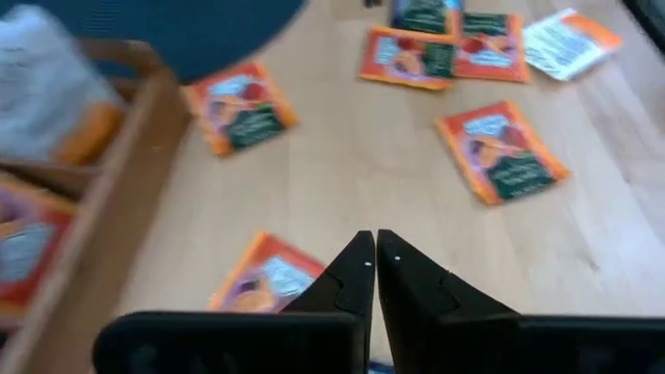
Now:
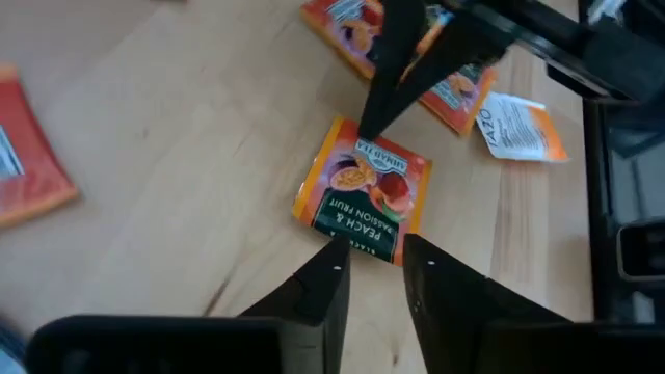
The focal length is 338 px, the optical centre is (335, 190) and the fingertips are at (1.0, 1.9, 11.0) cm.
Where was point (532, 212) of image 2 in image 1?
[621, 102]
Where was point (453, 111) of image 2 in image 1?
[508, 68]
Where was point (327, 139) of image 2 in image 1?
[447, 140]
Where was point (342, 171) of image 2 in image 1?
[479, 154]
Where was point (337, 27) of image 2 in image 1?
[390, 68]
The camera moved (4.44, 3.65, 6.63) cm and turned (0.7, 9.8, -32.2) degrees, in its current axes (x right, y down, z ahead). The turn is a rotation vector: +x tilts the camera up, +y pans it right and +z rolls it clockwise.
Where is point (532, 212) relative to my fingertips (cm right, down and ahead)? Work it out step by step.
In image 1: (621, 102)
Lens distortion: small
Corrected for the turn = (621, 102) rotated by (-0.7, -9.8, 32.2) degrees = (537, 248)
Parallax in y = 248 − 212 = 36 px
Pixels from centre = 248 − 190 = 58 px
Depth = (focal length × move down − pixels from centre × move ahead) ÷ parallax = (338 × 3.65 − 58 × 6.63) ÷ 36 = (1233.7 − 384.54) ÷ 36 = 849.16 ÷ 36 = 23.6 cm
Right of the camera ≈ 14.0 cm
Down from the camera ≈ 1.6 cm
From the fingertips = (right, down, depth) − fingertips = (14.0, 1.6, 23.6) − (1.0, 1.9, 11.0) = (13.0, -0.3, 12.6) cm
Between the fingers? no
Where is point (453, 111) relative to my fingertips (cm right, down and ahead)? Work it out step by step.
In image 1: (508, 68)
Lens distortion: small
Corrected for the turn = (508, 68) rotated by (-0.7, -9.8, 32.2) degrees = (476, 169)
Parallax in y = 169 − 111 = 58 px
Pixels from centre = 169 − 190 = -21 px
Depth = (focal length × move down − pixels from centre × move ahead) ÷ parallax = (338 × 3.65 − (-21) × 6.63) ÷ 58 = (1233.7 − (-139.23)) ÷ 58 = 1372.93 ÷ 58 = 23.7 cm
Right of the camera = (x − centre x) × depth ÷ focal length = (453 − 335) × 23.7 ÷ 338 = 8.3 cm
Down from the camera = (y − centre y) × depth ÷ focal length = (111 − 190) × 23.7 ÷ 338 = -5.5 cm
From the fingertips = (right, down, depth) − fingertips = (8.3, -5.5, 23.7) − (1.0, 1.9, 11.0) = (7.3, -7.4, 12.7) cm
Between the fingers? no
